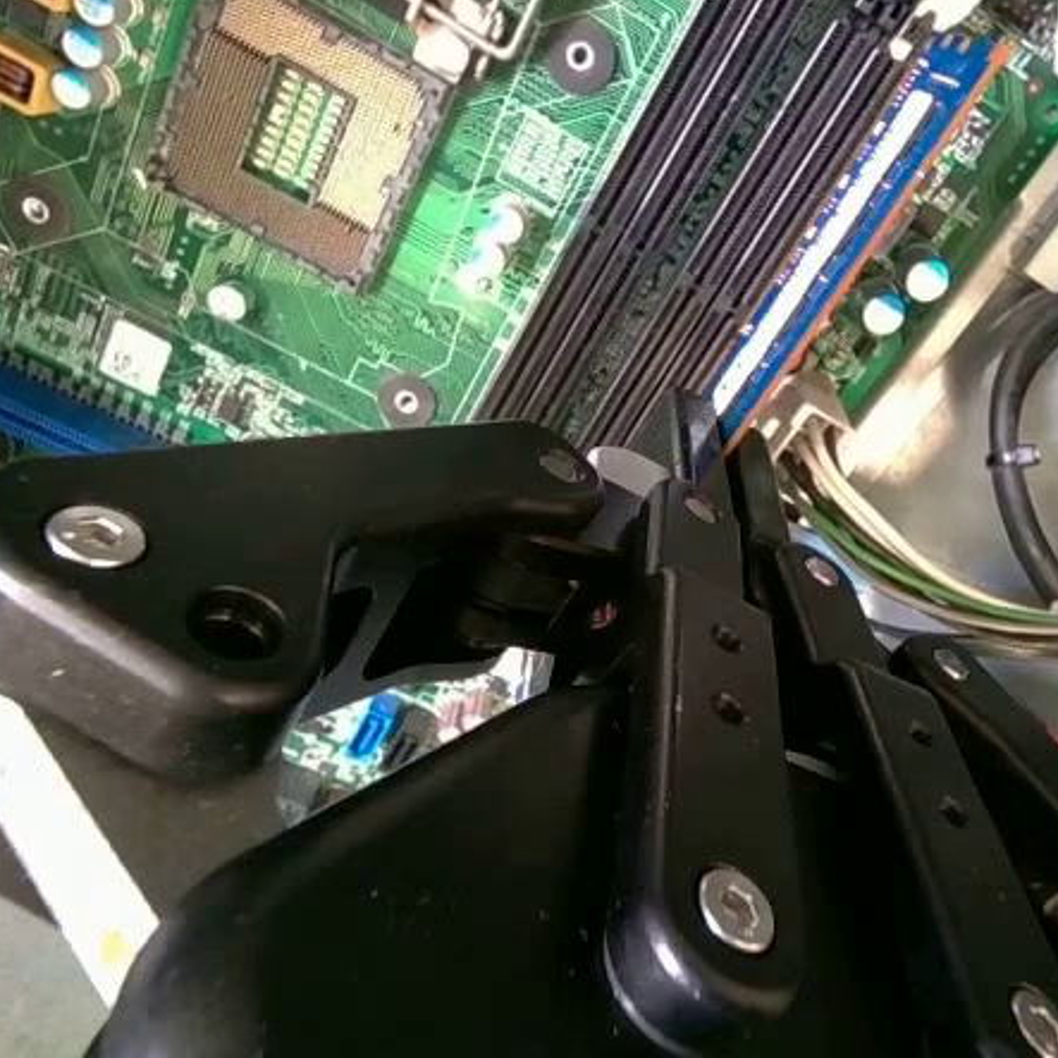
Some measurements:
need width of the square chip socket near x=294, y=127
(a) 4 centimeters
(b) 8 centimeters
=> (a) 4 centimeters
Estimate the distance between the camera and the square chip socket near x=294, y=127.
(a) 12 centimeters
(b) 8 centimeters
(c) 17 centimeters
=> (c) 17 centimeters
How far into the scene is the green board near x=29, y=294, counting from the camera?
(a) 9 centimeters
(b) 5 centimeters
(c) 2 centimeters
(d) 18 centimeters
=> (d) 18 centimeters
